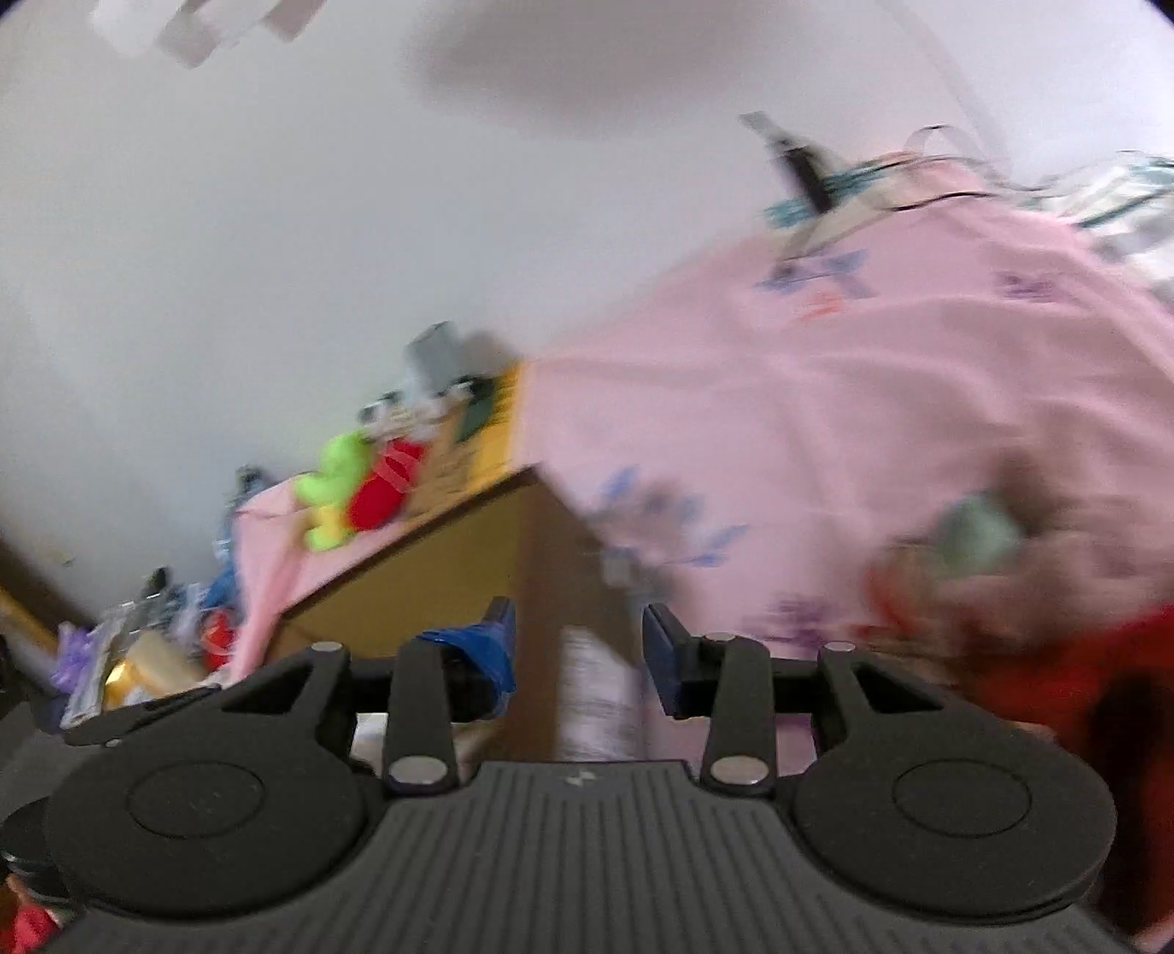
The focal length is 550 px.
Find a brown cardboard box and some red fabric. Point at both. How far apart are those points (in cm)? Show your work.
Brown cardboard box: pixel (470, 558), depth: about 38.4 cm
Red fabric: pixel (381, 494), depth: about 70.1 cm
Gap across the image: about 19.5 cm
Depth gap = 70.1 - 38.4 = 31.7 cm
Distance = sqrt(gap across the image^2 + depth gap^2) = sqrt(19.5^2 + 31.7^2) = 37.2 cm
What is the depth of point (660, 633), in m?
0.121
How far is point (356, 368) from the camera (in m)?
0.748
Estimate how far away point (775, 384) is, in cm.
40.2
